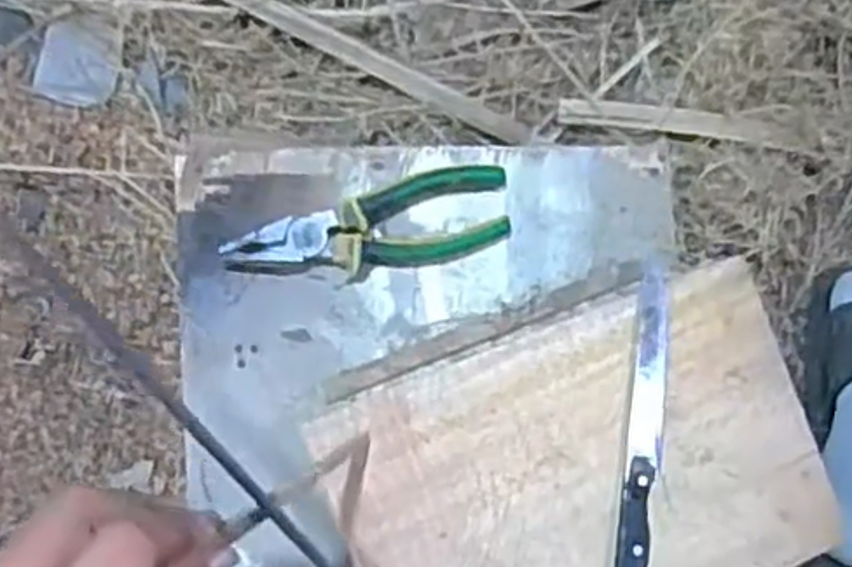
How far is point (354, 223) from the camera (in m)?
0.597
